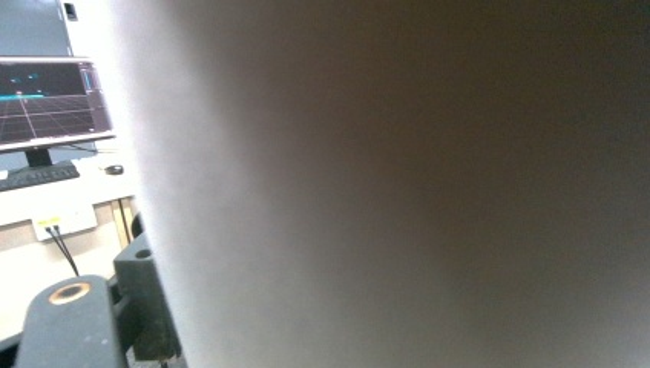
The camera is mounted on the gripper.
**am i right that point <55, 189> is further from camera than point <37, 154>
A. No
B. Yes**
A

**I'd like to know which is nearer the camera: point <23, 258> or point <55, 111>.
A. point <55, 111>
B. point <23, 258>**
B

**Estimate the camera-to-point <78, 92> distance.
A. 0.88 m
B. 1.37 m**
B

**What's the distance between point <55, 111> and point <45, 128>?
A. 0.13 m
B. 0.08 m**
B

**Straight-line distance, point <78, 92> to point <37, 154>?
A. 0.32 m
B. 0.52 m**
A

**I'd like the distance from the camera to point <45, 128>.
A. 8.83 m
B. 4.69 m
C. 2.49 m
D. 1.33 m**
D

